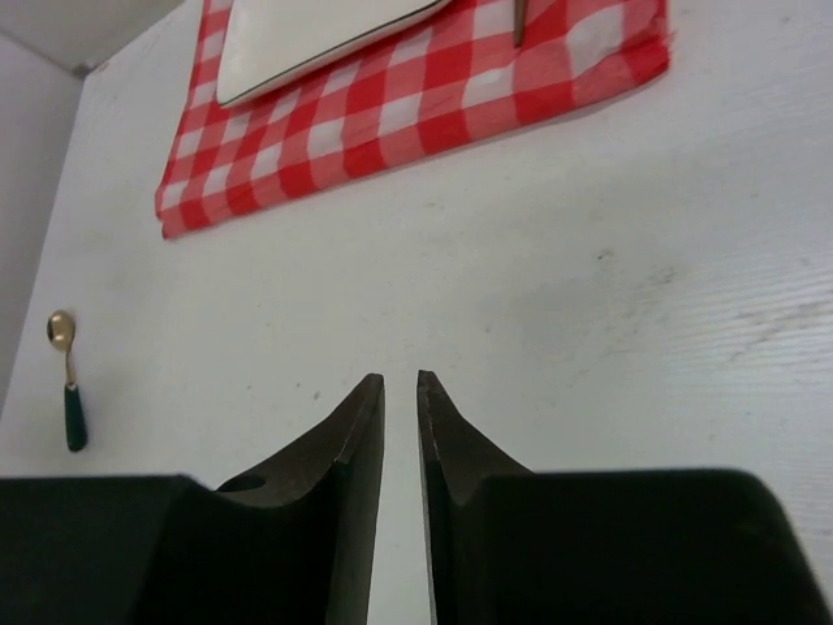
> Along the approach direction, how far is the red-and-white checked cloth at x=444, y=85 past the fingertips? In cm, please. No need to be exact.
Approximately 24 centimeters.
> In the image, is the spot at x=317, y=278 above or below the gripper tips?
In the image, the spot at x=317, y=278 is above the gripper tips.
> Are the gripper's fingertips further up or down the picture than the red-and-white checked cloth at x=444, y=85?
In the picture, the gripper's fingertips appear further down.
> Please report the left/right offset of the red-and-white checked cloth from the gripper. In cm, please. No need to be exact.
I'd say 2 centimeters right.
